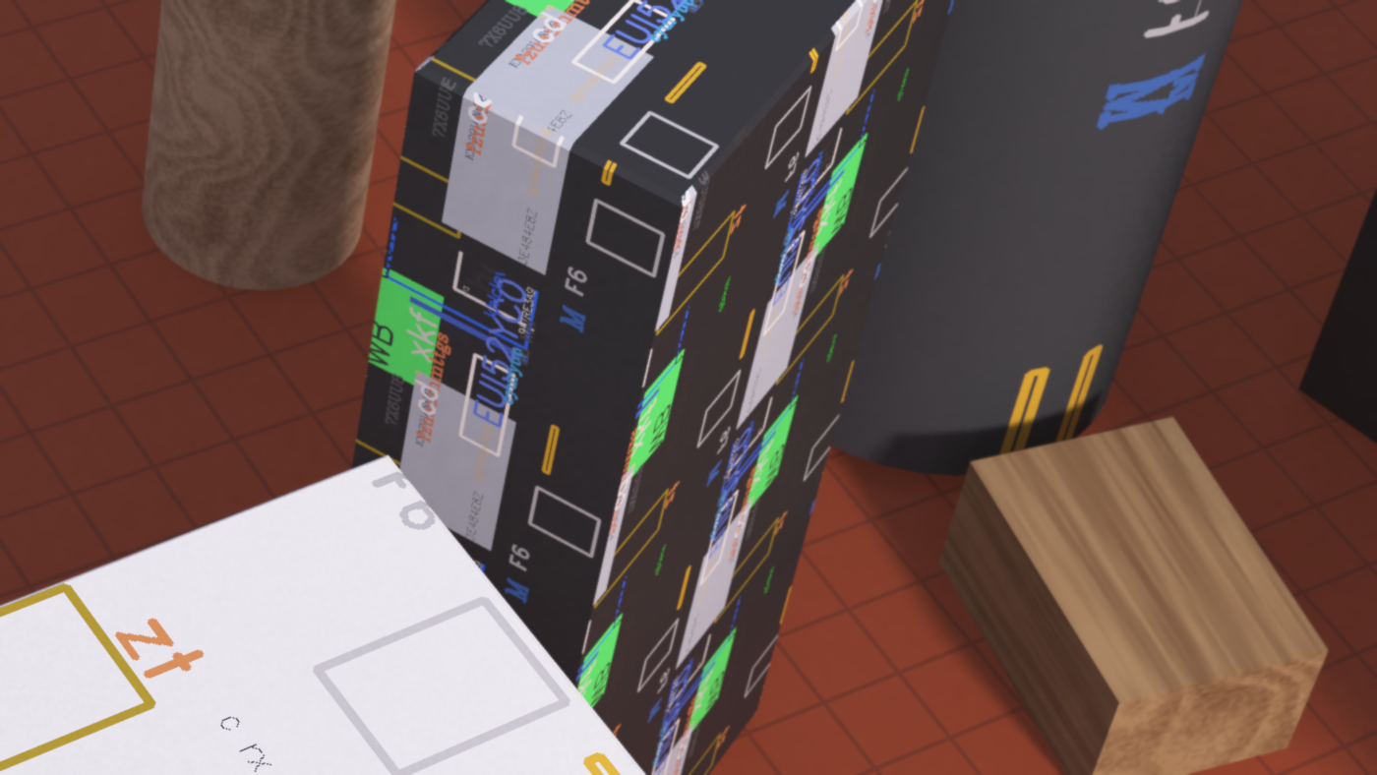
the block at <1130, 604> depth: 67.2 cm
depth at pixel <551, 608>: 54.8 cm
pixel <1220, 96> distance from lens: 80.5 cm
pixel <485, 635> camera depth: 40.3 cm
